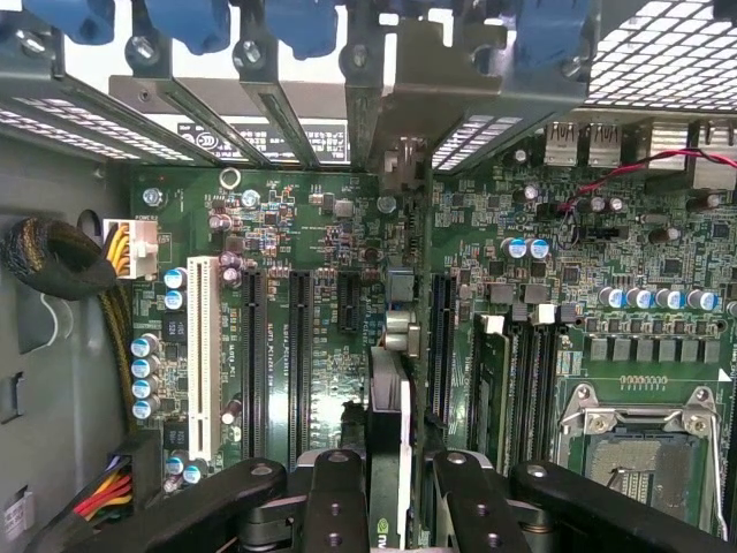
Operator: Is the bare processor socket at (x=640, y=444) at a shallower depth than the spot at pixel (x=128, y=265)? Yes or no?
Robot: no
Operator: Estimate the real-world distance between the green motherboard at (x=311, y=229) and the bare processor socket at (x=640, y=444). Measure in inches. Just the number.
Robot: 7.0
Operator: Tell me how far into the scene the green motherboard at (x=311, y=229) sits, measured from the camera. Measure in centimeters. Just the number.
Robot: 19.6
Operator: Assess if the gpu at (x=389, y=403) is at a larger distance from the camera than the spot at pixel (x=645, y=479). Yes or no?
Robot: no
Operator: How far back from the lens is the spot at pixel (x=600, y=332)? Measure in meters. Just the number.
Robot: 0.203
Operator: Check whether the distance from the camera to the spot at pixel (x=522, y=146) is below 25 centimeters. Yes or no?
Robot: yes
